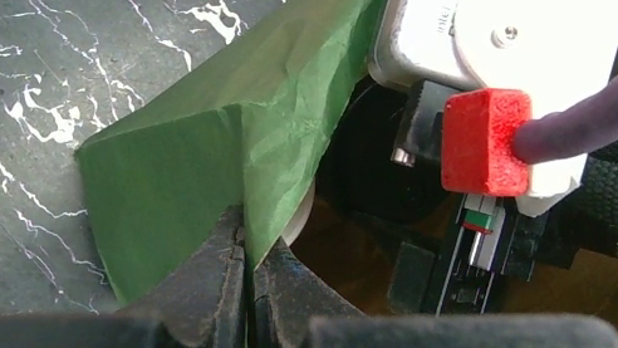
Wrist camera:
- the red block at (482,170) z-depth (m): 0.104
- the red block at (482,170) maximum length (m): 0.020
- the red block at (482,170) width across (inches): 0.5
